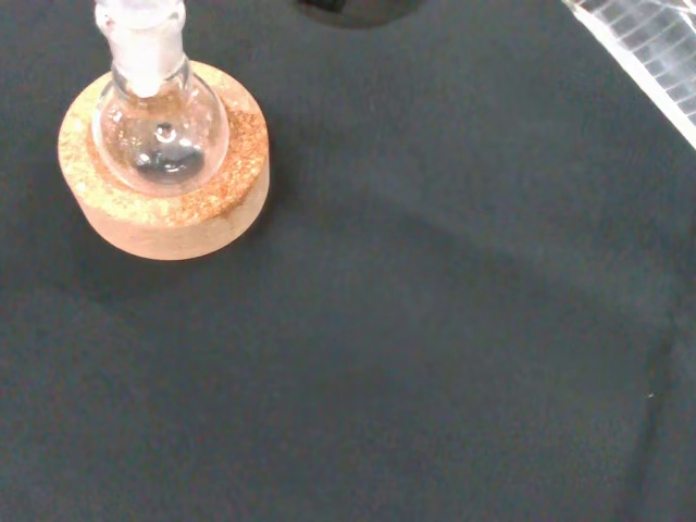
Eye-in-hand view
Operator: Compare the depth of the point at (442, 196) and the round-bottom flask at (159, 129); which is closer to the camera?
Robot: round-bottom flask at (159, 129)
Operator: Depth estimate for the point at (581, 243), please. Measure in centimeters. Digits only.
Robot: 29.4
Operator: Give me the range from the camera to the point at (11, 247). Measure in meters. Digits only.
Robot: 0.263
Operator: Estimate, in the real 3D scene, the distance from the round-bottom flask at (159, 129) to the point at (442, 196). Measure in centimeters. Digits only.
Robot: 12.4
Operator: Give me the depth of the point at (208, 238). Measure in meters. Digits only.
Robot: 0.261
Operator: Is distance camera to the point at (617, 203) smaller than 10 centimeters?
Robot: No.
